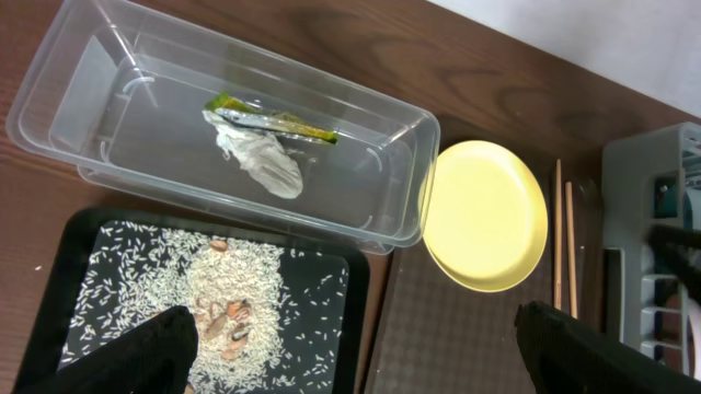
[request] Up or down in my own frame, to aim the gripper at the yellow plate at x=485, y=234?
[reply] down
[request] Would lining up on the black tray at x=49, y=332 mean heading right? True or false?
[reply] false
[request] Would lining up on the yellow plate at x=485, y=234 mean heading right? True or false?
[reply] true
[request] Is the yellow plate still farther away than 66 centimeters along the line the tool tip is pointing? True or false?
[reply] false
